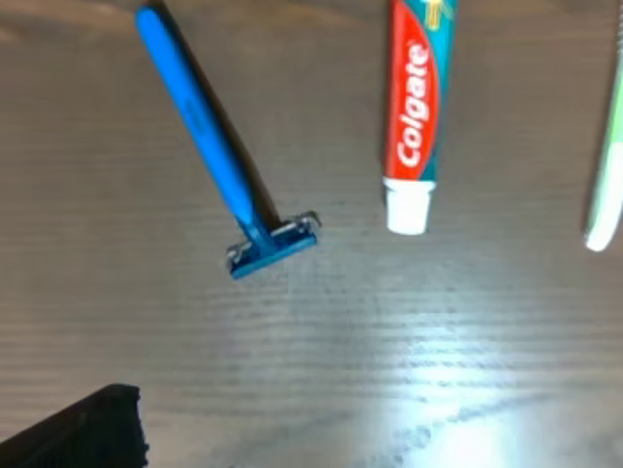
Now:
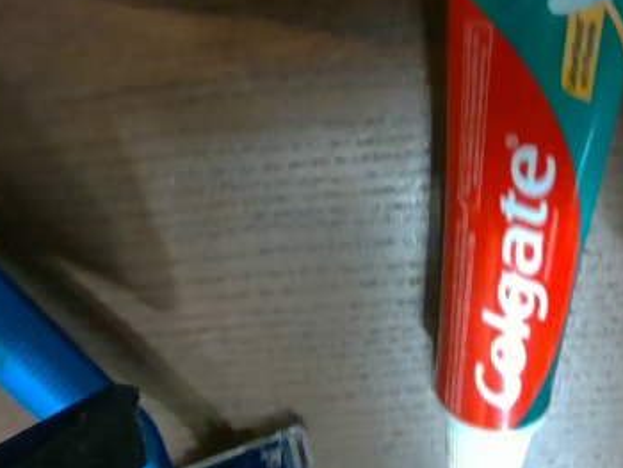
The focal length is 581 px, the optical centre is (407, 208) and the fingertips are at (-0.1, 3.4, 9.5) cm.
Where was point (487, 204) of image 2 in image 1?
[401, 68]
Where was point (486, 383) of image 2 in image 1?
[404, 153]
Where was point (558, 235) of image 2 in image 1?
[429, 81]
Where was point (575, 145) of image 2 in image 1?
[433, 45]
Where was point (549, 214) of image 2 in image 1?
[426, 72]
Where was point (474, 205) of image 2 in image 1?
[397, 70]
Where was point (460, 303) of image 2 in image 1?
[393, 116]
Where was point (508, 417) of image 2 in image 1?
[415, 172]
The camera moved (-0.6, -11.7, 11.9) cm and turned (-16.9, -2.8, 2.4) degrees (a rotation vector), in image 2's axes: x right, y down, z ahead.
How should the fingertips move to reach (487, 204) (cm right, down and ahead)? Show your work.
Match in image 1: (401, 68)
Lens distortion: small
Without the rotation = (401, 68) rotated by (16.9, 2.8, -2.4) degrees = (420, -134)
Parallax in y = -134 − 204 = -338 px
Pixels from centre = -134 − 208 = -342 px
Depth = (focal length × move down − pixels from centre × move ahead) / parallax = (581 × (-11.7) − (-342) × 11.9) / (-338) = (-6797.7 − (-4069.8)) / (-338) = -2727.9 / (-338) = 8.1 cm
Right of the camera = (x − centre x) × depth / focal length = (487 − 407) × 8.1 / 581 = 1.1 cm
Down from the camera = (y − centre y) × depth / focal length = (204 − 208) × 8.1 / 581 = -0.1 cm
From the fingertips = (right, down, depth) − fingertips = (1.1, -0.1, 8.1) − (-0.1, 3.4, 9.5) = (1.2, -3.5, -1.4) cm
Between the fingers? no
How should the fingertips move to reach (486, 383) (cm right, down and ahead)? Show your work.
Match in image 1: (404, 153)
Lens distortion: small
Without the rotation = (404, 153) rotated by (16.9, 2.8, -2.4) degrees = (427, -31)
Parallax in y = -31 − 383 = -414 px
Pixels from centre = -31 − 208 = -239 px
Depth = (focal length × move down − pixels from centre × move ahead) / parallax = (581 × (-11.7) − (-239) × 11.9) / (-414) = (-6797.7 − (-2844.1)) / (-414) = -3953.6 / (-414) = 9.5 cm
Right of the camera = (x − centre x) × depth / focal length = (486 − 407) × 9.5 / 581 = 1.3 cm
Down from the camera = (y − centre y) × depth / focal length = (383 − 208) × 9.5 / 581 = 2.9 cm
From the fingertips = (right, down, depth) − fingertips = (1.3, 2.9, 9.5) − (-0.1, 3.4, 9.5) = (1.4, -0.5, 0.0) cm
Between the fingers? yes
